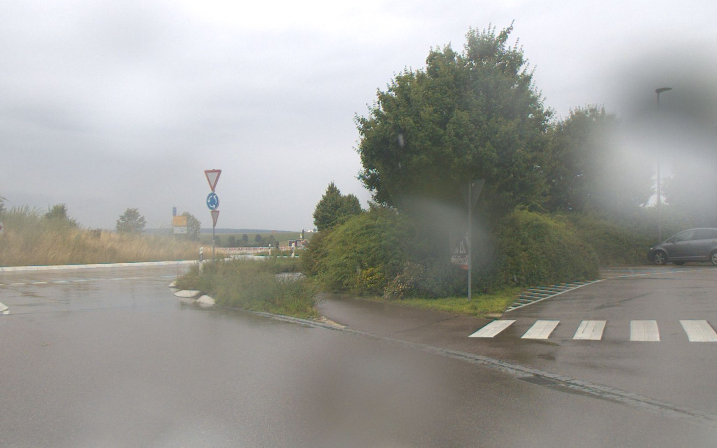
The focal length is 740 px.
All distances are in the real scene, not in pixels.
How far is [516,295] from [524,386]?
1041 centimetres

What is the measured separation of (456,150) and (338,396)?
33.8ft

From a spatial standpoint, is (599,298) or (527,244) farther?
(527,244)

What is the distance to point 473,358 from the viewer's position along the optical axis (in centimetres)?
991

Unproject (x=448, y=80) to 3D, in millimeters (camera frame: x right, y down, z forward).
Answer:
(2175, -3300, 18123)

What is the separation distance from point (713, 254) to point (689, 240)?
112 cm

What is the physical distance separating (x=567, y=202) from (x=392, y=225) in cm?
1718

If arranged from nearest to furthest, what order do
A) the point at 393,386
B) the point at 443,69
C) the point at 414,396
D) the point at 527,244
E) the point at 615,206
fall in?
1. the point at 414,396
2. the point at 393,386
3. the point at 443,69
4. the point at 527,244
5. the point at 615,206

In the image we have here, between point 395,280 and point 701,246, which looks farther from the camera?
point 701,246

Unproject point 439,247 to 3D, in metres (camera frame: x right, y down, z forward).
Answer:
(2.09, 0.58, 19.23)

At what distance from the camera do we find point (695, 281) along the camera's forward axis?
20.2 m

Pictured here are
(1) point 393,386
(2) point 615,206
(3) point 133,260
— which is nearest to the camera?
(1) point 393,386

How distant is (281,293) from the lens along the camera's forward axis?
17.5m

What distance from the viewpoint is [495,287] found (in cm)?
1900

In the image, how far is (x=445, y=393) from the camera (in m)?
7.61

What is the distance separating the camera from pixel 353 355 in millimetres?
10328

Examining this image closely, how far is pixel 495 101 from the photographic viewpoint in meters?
17.7

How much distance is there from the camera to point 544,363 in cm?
918

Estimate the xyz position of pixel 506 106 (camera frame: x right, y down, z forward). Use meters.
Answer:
(3.47, -2.62, 17.56)

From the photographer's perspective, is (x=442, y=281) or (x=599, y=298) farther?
(x=442, y=281)

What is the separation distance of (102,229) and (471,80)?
31.0m

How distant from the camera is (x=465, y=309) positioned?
15.8 meters

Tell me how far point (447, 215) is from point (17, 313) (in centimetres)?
1057
